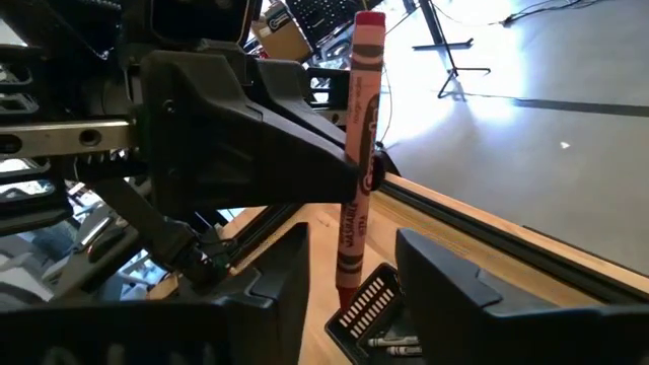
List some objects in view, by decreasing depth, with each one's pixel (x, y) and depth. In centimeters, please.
- black tripod stand: [439, 43]; 299.9 cm
- cardboard box: [276, 29]; 214.6 cm
- black plastic basket: [377, 308]; 42.5 cm
- white marker: [411, 340]; 37.8 cm
- white marker: [401, 350]; 37.6 cm

